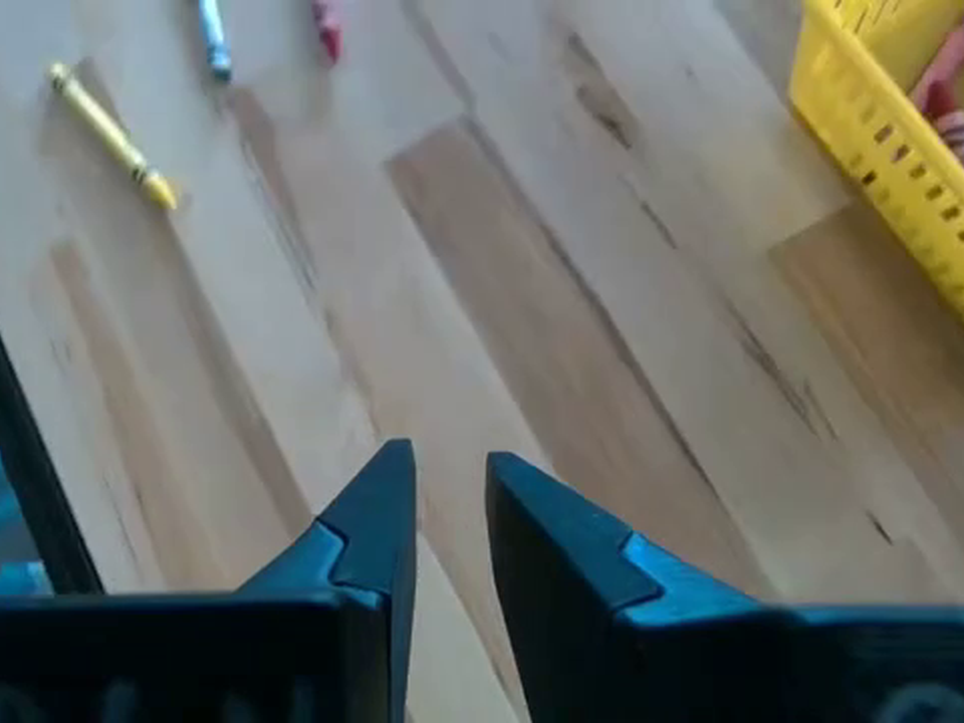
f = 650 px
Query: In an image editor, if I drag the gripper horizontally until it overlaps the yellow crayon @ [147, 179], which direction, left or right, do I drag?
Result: left
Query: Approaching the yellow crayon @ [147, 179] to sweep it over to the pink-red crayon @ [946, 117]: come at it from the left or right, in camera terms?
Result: left
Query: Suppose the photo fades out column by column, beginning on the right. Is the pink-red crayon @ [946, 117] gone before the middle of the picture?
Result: yes
